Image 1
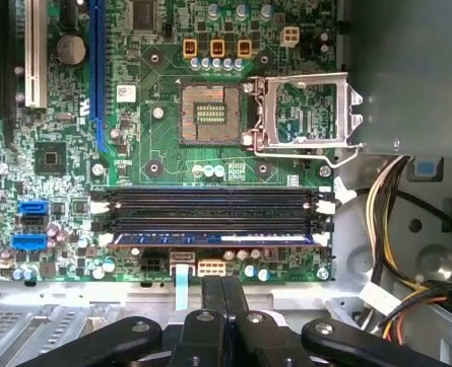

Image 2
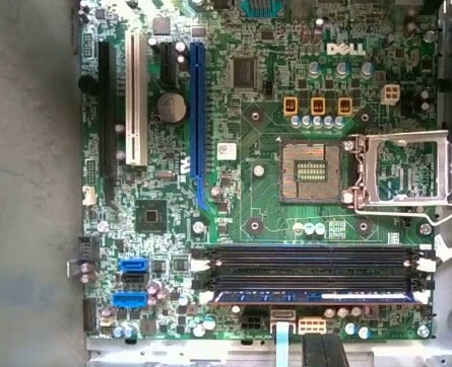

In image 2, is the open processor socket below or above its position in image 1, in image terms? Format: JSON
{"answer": "below"}
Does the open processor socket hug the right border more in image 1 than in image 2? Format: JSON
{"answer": "no"}
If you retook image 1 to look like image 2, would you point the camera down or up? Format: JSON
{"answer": "up"}
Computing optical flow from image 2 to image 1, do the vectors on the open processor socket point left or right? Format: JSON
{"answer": "left"}
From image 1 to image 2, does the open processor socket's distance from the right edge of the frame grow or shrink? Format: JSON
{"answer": "shrink"}
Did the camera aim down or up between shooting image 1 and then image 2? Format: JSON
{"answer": "up"}
